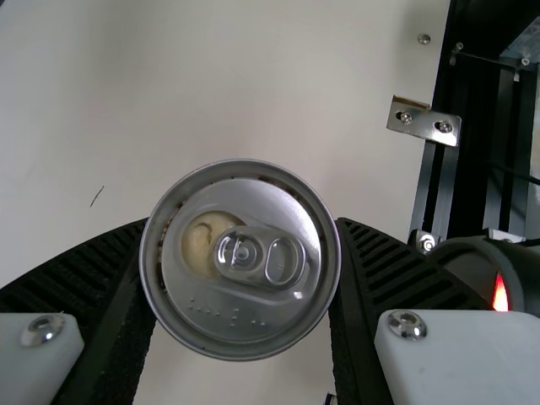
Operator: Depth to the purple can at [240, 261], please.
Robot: Its depth is about 9.6cm.
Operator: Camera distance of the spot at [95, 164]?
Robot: Somewhere near 30.4cm.
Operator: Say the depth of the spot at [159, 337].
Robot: The depth is 26.3cm.
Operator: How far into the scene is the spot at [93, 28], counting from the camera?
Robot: Its depth is about 34.6cm.
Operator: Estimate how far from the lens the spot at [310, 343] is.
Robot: Maybe 26.3cm.
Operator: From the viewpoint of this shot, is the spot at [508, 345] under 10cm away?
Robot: Yep
